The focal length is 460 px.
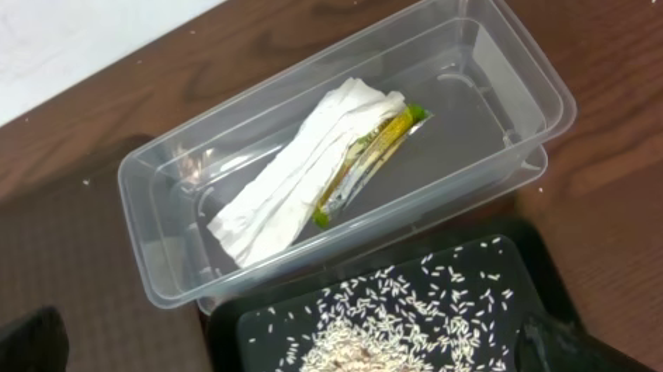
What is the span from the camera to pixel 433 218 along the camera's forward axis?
0.394m

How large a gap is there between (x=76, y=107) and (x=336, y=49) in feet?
1.139

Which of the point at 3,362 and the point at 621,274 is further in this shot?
the point at 621,274

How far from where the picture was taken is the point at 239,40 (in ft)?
1.605

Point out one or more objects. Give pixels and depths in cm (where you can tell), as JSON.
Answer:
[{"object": "clear tub", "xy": [165, 226]}, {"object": "black tray", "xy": [263, 339], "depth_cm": 39.7}, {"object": "napkin", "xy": [290, 183], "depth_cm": 40.8}]

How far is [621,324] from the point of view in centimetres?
35.3

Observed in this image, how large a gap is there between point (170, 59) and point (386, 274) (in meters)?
0.336

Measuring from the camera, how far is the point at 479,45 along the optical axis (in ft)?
1.225

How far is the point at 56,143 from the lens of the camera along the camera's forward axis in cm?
50.3

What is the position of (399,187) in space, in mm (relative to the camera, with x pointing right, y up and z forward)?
(58, -1, 404)

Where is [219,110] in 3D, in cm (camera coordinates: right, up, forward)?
(-9.2, 6.2, 36.5)

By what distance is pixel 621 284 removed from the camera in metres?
0.359

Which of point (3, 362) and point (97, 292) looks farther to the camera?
point (97, 292)

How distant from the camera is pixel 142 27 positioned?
0.492 meters

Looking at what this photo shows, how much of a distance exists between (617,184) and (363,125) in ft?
0.667

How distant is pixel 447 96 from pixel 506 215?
11.5 cm

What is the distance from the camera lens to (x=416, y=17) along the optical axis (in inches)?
13.75

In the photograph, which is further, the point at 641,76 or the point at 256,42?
the point at 256,42
